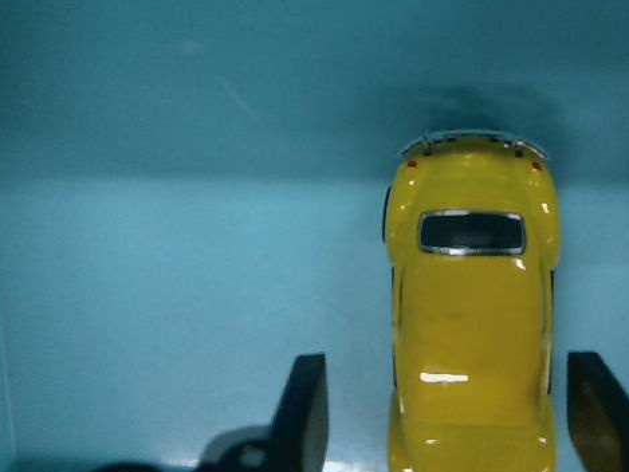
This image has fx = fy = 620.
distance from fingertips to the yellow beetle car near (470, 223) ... 1.7 in
